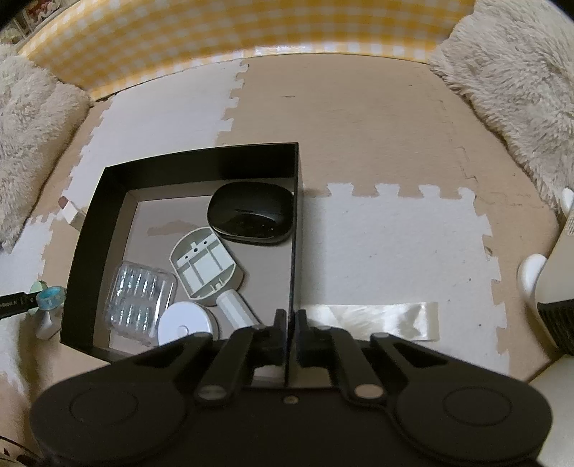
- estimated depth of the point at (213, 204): 9.1 in
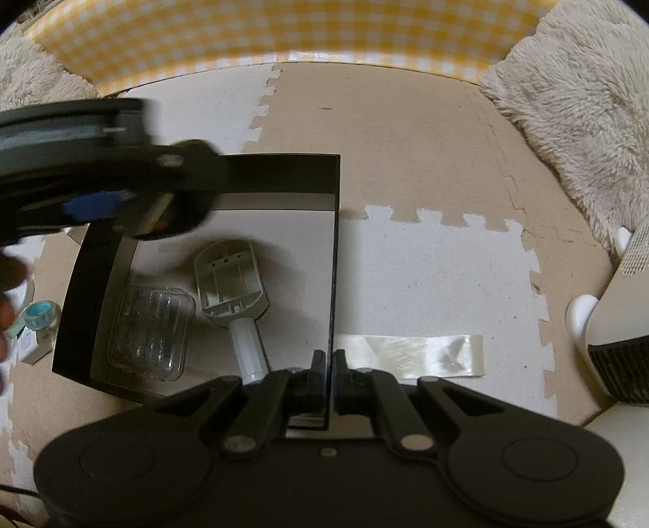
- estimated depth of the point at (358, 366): 8.3 in
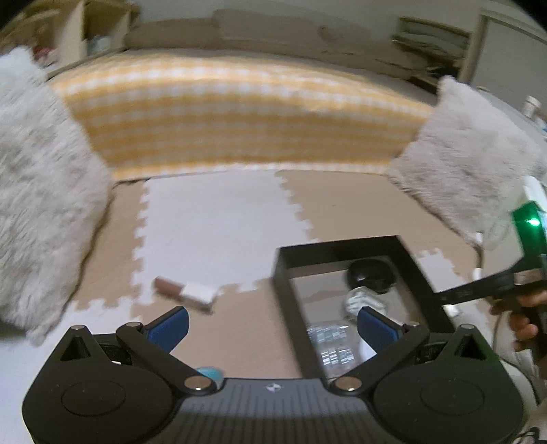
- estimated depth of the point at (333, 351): 11.0 in
